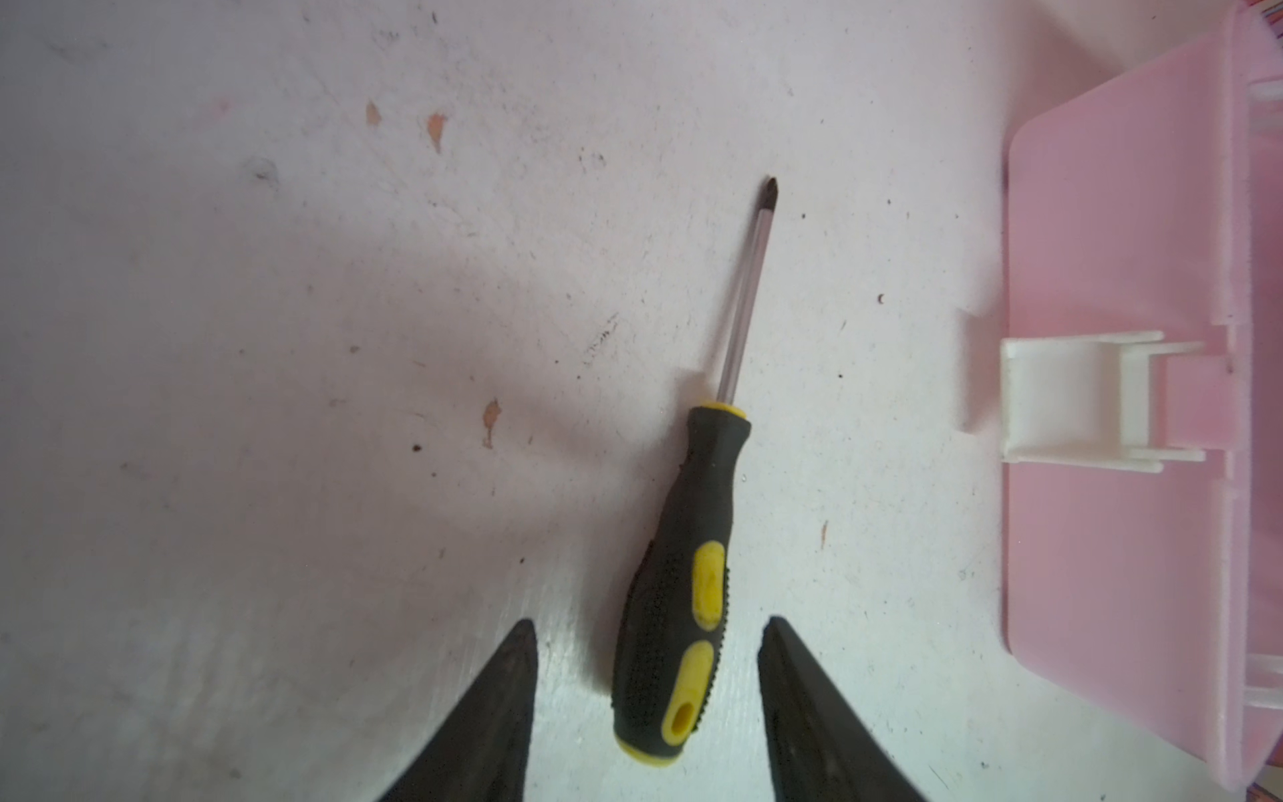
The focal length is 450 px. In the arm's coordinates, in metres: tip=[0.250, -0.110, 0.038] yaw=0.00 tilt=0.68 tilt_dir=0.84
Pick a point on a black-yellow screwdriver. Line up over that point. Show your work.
Black-yellow screwdriver: at (693, 500)
Spot straight below the gripper: (586, 597)
Gap right in the picture ≈ 0.024 m
Gap up in the picture ≈ 0.026 m
Picture right, in the arm's axes = (cos(yaw), sin(yaw)) = (cos(0.00), sin(0.00)) = (1.000, 0.000)
Picture up, in the arm's axes = (-sin(yaw), cos(yaw)) = (0.000, 1.000)
Move = gap right × picture right + gap up × picture up = 0.024 × (1.000, 0.000) + 0.026 × (0.000, 1.000) = (0.024, 0.026) m
Goal = tip + move = (0.250, -0.110) + (0.024, 0.026) = (0.274, -0.084) m
Distance to move = √(0.024² + 0.026²) = 0.035 m
Lined up to begin with (within 0.02 m)? 0.035 ≥ 0.02, so no
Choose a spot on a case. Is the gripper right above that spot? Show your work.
Case: at (1124, 208)
Spot straight below the gripper: (586, 597)
Gap right in the picture ≈ 0.205 m
Gap up in the picture ≈ 0.122 m
Picture right, in the arm's axes = (cos(yaw), sin(yaw)) = (cos(0.00), sin(0.00)) = (1.000, 0.000)
Picture up, in the arm's axes = (-sin(yaw), cos(yaw)) = (0.000, 1.000)
Move = gap right × picture right + gap up × picture up = 0.205 × (1.000, 0.000) + 0.122 × (0.000, 1.000) = (0.205, 0.122) m
Goal = tip + move = (0.250, -0.110) + (0.205, 0.122) = (0.455, 0.012) m
Distance to move = √(0.205² + 0.122²) = 0.239 m
Lined up (within 0.02 m)? 0.239 ≥ 0.02, so no
